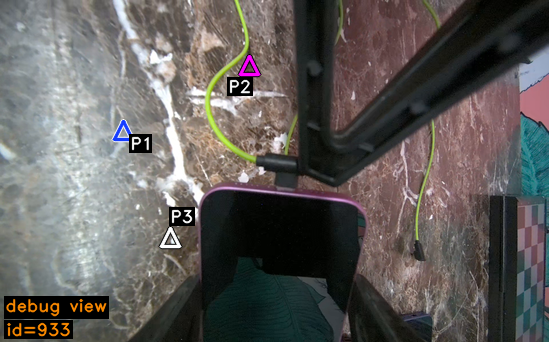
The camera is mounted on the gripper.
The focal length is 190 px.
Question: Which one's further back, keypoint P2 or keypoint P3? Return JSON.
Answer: {"result": "keypoint P2"}

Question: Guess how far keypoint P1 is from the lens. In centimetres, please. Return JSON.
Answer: {"result_cm": 10.9}

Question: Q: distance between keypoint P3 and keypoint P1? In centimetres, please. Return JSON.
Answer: {"result_cm": 6.5}

